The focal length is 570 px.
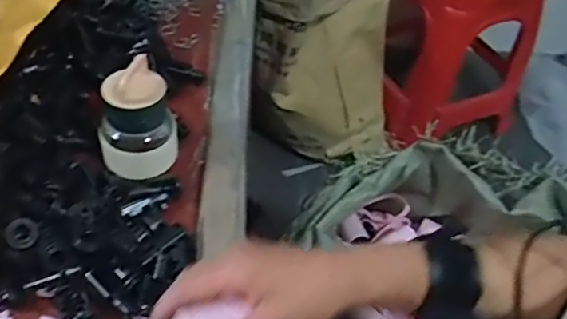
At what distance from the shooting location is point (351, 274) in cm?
36.0

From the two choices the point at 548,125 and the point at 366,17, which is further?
the point at 548,125

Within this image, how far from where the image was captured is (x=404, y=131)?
1.537 metres

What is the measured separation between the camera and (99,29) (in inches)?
26.28

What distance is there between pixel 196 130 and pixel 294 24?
0.569m

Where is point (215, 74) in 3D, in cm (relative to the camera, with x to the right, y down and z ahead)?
(-8.8, -10.8, 71.6)

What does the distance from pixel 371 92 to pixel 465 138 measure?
0.711m

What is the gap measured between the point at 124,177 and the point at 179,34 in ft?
0.885

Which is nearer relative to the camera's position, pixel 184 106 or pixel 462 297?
pixel 462 297

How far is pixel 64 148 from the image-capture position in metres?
0.602

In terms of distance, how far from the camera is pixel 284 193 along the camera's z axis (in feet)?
4.721

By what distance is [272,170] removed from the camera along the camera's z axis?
1.466 metres

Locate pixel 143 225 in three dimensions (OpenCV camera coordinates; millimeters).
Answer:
(-134, 63, 534)

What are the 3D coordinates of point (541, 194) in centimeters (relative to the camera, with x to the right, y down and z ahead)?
(29.4, 3.9, 69.2)

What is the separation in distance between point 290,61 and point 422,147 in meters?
0.551

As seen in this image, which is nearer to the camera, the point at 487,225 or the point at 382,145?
the point at 487,225

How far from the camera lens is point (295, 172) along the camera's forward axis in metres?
1.481

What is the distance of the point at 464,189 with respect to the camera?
74.2cm

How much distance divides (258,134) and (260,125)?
0.029 metres

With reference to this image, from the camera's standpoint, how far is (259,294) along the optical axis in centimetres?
35.7

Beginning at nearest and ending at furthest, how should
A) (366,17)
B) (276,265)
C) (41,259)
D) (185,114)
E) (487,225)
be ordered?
(276,265) < (41,259) < (185,114) < (487,225) < (366,17)

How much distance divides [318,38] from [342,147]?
328 millimetres

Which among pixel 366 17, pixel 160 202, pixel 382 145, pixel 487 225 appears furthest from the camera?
pixel 382 145
